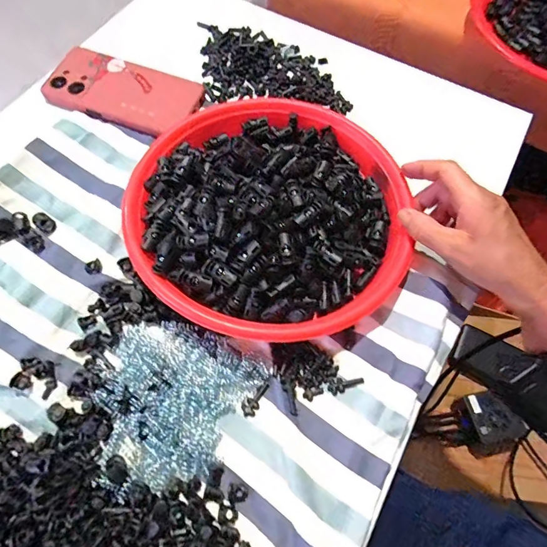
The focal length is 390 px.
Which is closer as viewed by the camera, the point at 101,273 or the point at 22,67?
the point at 101,273

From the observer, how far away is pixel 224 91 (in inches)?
17.67

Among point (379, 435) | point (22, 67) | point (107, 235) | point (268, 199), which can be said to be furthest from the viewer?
point (22, 67)

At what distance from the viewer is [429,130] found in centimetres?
53.7

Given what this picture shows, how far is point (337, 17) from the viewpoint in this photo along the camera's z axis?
2.046 ft

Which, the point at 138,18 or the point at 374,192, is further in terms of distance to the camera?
the point at 138,18

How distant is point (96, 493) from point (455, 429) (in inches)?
21.83

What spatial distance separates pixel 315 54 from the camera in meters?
0.53

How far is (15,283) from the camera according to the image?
1.126 ft

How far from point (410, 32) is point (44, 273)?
23.81 inches

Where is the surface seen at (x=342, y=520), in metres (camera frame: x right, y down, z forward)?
(0.049, 0.175, 0.276)

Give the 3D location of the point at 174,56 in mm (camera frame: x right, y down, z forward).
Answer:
(-125, -275, 492)

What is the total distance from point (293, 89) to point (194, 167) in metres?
0.17

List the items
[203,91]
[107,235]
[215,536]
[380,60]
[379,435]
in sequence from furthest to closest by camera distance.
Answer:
[380,60]
[203,91]
[107,235]
[379,435]
[215,536]

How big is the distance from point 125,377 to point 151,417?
0.125 feet

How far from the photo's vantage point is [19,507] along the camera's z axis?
26.0 centimetres

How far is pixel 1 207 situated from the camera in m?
0.37

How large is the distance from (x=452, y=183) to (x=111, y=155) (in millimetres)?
332

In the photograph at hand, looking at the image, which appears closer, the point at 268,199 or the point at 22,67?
the point at 268,199

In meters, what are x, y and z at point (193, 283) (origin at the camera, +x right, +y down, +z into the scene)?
(-0.062, 0.008, 0.302)

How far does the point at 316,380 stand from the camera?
315mm

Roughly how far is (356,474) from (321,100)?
382 millimetres

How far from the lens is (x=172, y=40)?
501 mm
